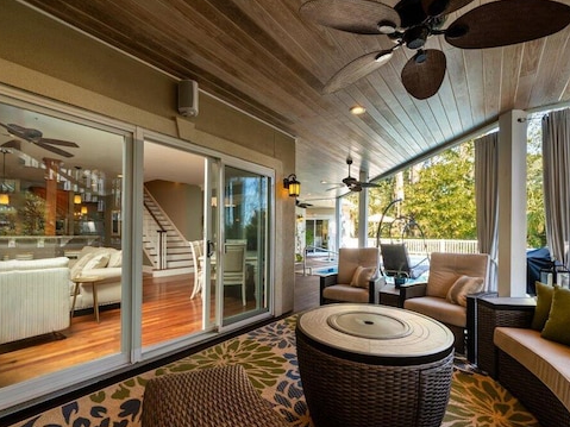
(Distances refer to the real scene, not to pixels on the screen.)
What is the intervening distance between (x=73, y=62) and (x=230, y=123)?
166 centimetres

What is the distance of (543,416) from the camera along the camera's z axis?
1670 millimetres

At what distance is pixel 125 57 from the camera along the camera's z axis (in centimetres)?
262

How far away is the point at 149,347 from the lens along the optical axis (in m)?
2.74

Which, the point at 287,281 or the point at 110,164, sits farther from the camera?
the point at 287,281

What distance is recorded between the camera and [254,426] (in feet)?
3.99

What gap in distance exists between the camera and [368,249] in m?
4.30

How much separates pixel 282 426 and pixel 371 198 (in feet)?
41.4

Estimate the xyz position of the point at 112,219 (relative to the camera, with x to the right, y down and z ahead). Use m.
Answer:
(-1.67, 0.07, 2.69)

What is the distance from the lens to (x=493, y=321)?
2.26 m

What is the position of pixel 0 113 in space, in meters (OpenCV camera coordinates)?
(-2.10, -0.73, 2.11)

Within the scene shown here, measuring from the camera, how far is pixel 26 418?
187 cm

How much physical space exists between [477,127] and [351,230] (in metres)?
11.7

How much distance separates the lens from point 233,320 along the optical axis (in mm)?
3638

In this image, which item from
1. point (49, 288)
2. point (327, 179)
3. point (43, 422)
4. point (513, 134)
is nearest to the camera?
point (43, 422)

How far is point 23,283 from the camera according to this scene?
2.35 meters

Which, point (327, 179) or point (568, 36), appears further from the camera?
point (327, 179)

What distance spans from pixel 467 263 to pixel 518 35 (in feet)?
8.35

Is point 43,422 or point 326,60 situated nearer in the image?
point 43,422

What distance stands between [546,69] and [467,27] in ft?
6.92

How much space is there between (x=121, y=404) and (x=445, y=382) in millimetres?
2250

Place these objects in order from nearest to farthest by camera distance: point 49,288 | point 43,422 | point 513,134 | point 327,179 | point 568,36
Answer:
point 43,422
point 568,36
point 49,288
point 513,134
point 327,179

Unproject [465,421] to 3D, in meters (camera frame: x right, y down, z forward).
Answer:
(1.25, 1.44, 1.77)
